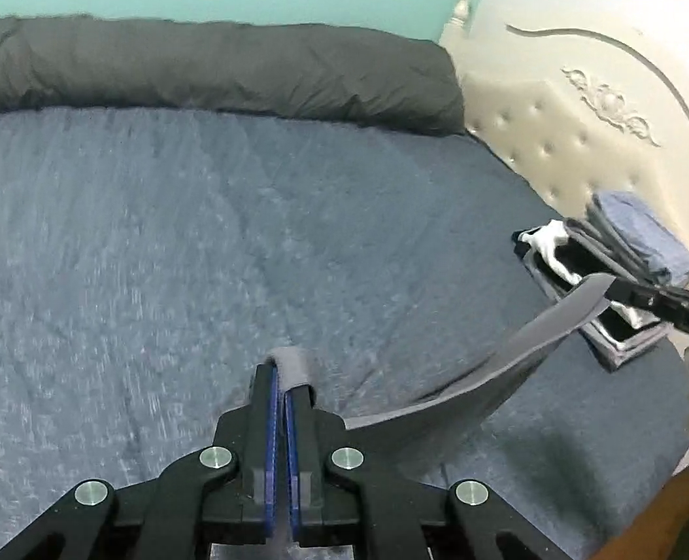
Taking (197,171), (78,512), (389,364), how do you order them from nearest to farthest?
(78,512)
(389,364)
(197,171)

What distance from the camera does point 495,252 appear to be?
34.41 inches

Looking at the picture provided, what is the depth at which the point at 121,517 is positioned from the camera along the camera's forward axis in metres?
0.059

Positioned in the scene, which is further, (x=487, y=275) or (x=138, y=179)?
(x=487, y=275)

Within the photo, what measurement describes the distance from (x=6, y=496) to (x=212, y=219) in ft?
1.630

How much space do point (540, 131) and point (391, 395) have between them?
106.3cm

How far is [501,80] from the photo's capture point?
1.238 metres

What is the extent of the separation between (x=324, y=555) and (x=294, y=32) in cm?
120.4

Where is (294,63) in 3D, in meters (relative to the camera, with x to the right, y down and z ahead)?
(-0.117, -0.580, 0.973)

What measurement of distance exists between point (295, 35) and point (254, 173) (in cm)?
54.8

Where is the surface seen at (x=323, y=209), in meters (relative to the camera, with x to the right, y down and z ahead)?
(-0.039, -0.132, 0.760)

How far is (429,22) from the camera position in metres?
1.292

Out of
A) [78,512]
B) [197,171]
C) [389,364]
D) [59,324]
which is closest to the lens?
[78,512]

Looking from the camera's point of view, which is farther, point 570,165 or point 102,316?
point 570,165

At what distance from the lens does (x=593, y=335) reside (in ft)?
2.312

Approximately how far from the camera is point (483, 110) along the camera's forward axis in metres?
1.322

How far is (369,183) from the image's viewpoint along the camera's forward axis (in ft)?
2.957

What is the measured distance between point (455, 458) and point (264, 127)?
0.828 m

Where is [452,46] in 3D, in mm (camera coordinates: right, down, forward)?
(460, -905, 1373)

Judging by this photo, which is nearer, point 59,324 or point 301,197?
point 59,324

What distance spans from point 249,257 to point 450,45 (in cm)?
131.3

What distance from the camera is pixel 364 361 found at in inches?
20.89

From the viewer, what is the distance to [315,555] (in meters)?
0.323
